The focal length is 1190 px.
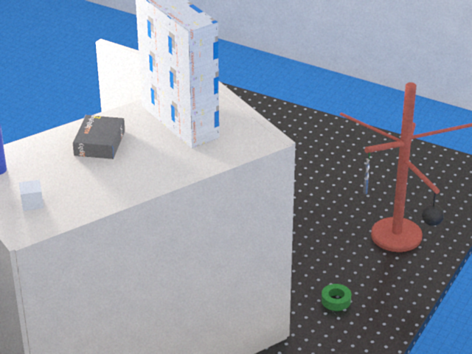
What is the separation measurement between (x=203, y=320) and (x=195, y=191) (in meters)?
0.288

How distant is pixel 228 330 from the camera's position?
7.088ft

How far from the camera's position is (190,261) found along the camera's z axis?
2.013 m

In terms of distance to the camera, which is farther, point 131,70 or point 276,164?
point 131,70

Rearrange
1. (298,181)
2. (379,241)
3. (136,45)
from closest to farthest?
(379,241), (298,181), (136,45)

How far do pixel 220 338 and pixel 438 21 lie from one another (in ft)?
8.045

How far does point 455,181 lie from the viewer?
2.681m

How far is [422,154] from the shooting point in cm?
276.9

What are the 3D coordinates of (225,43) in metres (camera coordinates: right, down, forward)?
(-0.044, -0.547, 4.870)

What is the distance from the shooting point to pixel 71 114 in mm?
4437

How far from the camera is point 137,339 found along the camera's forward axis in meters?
2.037

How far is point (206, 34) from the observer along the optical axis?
189.8 centimetres

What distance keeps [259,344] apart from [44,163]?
1.837 ft

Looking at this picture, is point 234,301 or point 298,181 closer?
point 234,301

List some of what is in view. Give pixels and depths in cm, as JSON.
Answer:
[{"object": "cube", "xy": [31, 195], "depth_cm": 185.2}, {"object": "box", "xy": [99, 136], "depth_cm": 198.5}]

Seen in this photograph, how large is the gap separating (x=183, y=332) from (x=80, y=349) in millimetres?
207

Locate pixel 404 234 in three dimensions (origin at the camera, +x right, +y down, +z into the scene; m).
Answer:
(0.354, 0.122, 2.504)

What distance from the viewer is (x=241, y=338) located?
86.41 inches
